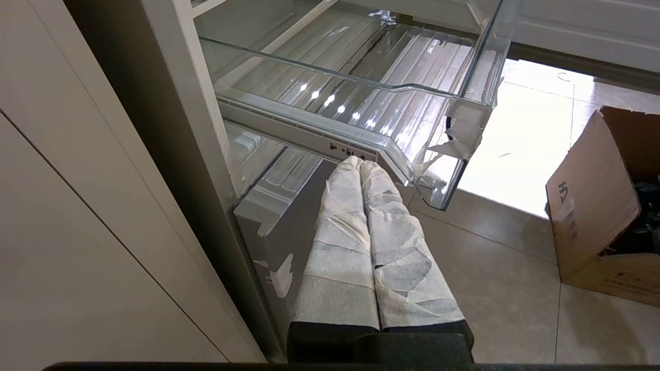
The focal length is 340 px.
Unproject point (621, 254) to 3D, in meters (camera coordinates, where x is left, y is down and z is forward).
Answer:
(-0.814, 0.182, 0.927)

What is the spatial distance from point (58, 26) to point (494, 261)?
4.033 feet

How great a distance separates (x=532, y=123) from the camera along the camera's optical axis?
1574 mm

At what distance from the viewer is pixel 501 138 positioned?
1.522 metres

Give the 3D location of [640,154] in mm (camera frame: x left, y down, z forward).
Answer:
(-1014, -114, 1085)

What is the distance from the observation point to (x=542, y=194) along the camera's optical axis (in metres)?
1.310

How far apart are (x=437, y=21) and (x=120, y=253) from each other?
598 mm

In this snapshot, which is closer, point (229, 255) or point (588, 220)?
point (229, 255)

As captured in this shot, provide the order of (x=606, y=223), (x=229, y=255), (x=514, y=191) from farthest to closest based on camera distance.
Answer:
(x=514, y=191)
(x=606, y=223)
(x=229, y=255)

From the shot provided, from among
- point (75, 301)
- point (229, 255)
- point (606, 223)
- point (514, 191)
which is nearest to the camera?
point (75, 301)

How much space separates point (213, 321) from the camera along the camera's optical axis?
568 millimetres

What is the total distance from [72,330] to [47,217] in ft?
0.454

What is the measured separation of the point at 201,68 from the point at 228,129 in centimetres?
12.3

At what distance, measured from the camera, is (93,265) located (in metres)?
0.321

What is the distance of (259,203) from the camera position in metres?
0.470

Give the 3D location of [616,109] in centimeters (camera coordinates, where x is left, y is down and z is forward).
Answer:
(-91.0, -25.4, 105.3)

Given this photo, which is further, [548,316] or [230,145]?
[548,316]

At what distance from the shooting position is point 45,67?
0.746 ft

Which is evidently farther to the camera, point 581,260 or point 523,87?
point 523,87

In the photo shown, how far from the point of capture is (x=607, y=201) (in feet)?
3.158

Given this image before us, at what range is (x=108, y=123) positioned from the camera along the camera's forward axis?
27.9cm

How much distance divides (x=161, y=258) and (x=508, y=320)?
1.020 m

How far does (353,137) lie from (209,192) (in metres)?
0.194
